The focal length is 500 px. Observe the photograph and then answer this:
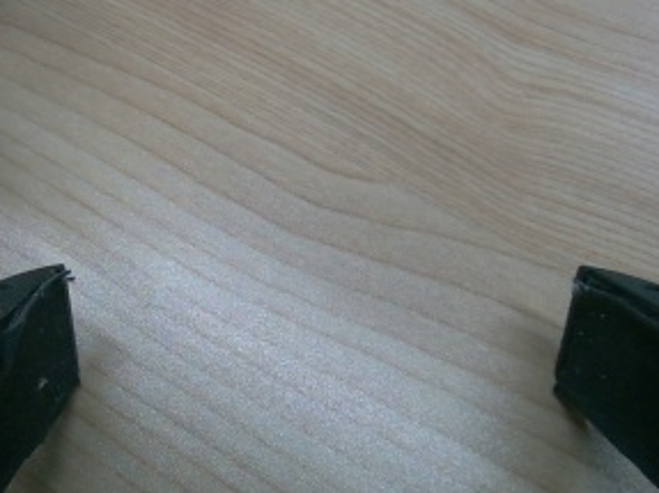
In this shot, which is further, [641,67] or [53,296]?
[641,67]

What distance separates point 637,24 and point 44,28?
0.17m

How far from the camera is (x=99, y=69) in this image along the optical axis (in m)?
0.13

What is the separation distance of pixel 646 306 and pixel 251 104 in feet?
0.30

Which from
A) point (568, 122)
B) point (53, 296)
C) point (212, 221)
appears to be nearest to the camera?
point (53, 296)

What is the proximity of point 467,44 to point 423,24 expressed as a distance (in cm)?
1.3

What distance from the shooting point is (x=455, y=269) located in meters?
0.11

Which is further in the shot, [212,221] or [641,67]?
[641,67]

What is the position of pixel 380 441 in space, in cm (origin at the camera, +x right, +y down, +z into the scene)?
(0.9, 3.5, 9.2)

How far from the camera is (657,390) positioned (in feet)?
0.23

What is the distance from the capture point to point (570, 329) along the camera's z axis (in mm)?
85

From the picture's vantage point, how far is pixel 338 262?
0.351 feet

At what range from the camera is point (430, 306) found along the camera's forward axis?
10.5cm

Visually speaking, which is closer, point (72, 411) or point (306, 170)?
point (72, 411)

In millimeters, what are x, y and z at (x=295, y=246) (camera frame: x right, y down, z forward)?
(-8, 0, 108)

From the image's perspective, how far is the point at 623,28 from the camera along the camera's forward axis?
0.15m

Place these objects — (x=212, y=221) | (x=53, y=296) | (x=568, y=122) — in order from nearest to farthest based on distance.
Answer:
(x=53, y=296) < (x=212, y=221) < (x=568, y=122)

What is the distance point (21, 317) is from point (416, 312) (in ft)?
0.23

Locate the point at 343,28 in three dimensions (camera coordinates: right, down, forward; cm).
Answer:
(0.3, -6.0, 14.0)

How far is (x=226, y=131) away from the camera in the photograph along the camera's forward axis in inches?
4.73

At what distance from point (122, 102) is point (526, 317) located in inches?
4.18

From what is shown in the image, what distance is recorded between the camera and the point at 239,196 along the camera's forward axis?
0.11 m

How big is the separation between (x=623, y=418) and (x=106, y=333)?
89 millimetres
